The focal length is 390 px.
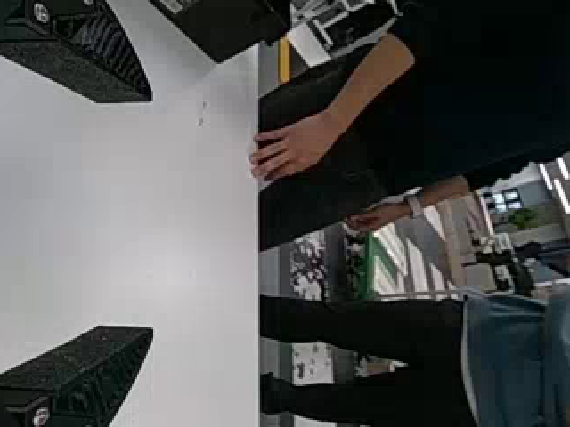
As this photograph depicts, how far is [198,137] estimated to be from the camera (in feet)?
1.89

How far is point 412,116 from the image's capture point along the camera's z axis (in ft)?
2.53

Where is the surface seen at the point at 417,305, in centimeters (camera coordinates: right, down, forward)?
(42.6, 29.5, 123.0)

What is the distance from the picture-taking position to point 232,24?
0.60 metres

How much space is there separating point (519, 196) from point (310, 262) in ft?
21.70

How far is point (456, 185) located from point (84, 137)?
0.90 metres

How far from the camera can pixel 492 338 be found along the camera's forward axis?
1069mm

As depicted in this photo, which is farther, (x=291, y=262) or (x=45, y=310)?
(x=291, y=262)

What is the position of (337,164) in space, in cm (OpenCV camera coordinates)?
(11.7, -10.9, 85.6)

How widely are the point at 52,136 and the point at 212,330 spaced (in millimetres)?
283

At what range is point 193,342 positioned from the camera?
18.01 inches

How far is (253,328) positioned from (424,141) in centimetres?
50.5

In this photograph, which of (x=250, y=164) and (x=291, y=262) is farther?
(x=291, y=262)

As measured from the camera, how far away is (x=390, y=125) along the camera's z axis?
2.618ft

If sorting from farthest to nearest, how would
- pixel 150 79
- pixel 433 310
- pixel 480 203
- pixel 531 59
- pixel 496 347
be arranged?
pixel 480 203 → pixel 433 310 → pixel 496 347 → pixel 531 59 → pixel 150 79

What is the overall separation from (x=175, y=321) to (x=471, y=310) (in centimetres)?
100.3

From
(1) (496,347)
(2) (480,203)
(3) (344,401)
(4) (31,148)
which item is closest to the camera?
(4) (31,148)

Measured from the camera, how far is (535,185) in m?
7.21

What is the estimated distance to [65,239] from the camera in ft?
1.20

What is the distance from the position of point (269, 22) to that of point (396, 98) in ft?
1.06

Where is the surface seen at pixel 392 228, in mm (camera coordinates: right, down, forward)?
(961, 135, 3426)

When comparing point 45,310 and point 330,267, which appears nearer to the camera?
point 45,310

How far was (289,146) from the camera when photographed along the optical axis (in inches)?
27.81
